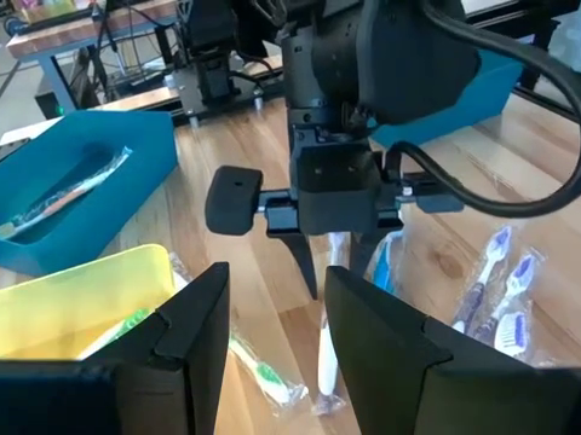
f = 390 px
Input: How far is the yellow bin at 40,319 from where the fingertips are?
Output: 307 mm away.
Input: Is the toothbrush at 498,248 right of the gripper or left of it?
Output: Hmm, right.
Input: How much approach distance remains between the fingertips and the toothbrush at 498,248?
Output: About 203 mm along the axis.
